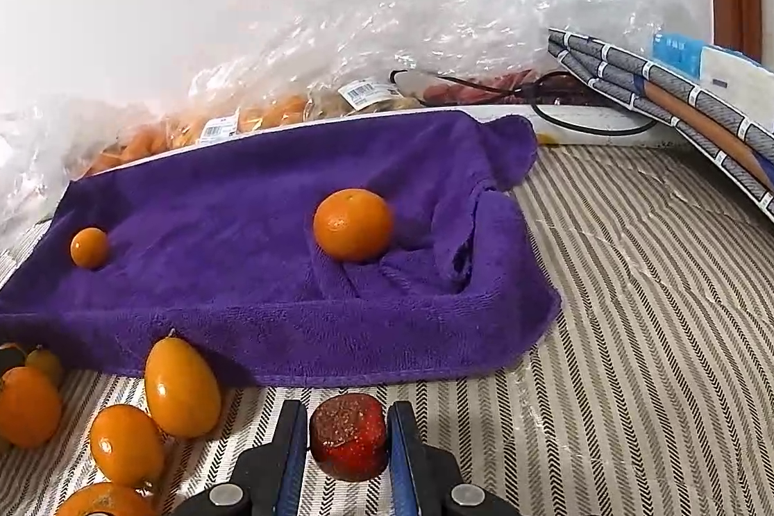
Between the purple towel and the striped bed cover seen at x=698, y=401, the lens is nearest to the striped bed cover.
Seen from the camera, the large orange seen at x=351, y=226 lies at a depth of 203 mm.
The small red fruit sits 109 mm from the camera.
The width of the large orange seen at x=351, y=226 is 40 mm.
